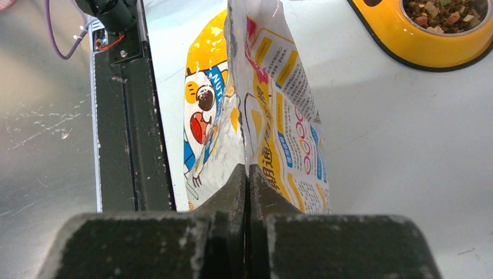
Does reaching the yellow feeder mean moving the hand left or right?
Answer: Right
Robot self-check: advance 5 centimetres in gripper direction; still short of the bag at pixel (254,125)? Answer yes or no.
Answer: No
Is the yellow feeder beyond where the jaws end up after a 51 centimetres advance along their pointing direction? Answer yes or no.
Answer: No
